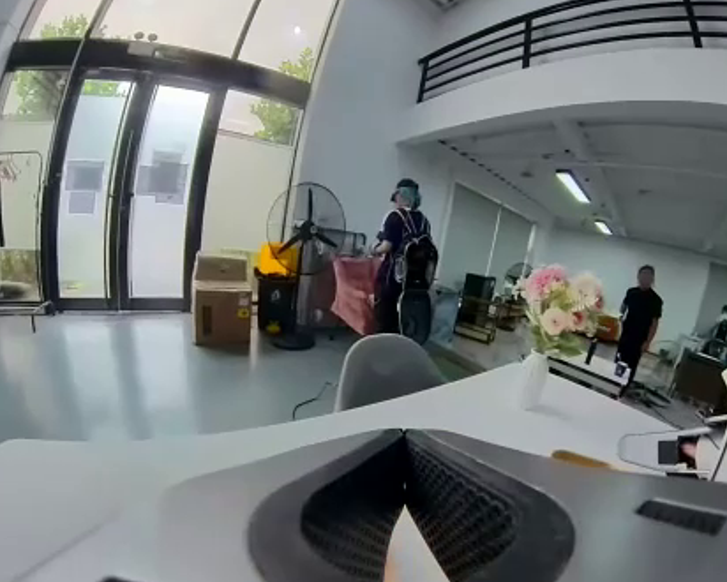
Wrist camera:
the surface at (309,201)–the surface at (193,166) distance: 4.7 feet
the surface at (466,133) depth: 8.1 feet
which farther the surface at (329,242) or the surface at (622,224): the surface at (622,224)
